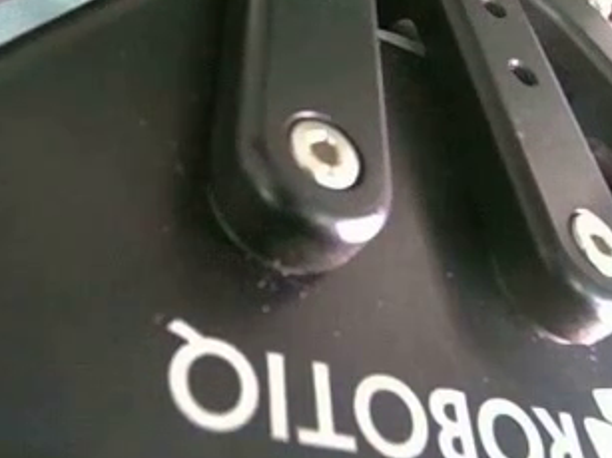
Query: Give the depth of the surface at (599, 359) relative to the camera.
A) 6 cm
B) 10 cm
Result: B)
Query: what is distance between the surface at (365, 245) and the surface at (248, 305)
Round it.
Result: 2 cm
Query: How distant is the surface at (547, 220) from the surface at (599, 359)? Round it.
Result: 2 cm
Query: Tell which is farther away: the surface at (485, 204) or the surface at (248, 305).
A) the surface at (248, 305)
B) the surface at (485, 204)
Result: B)
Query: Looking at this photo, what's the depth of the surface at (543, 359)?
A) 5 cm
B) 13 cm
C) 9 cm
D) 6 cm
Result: C)
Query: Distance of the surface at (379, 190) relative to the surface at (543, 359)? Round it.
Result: 3 cm
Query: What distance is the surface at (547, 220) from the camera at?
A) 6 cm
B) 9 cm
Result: B)
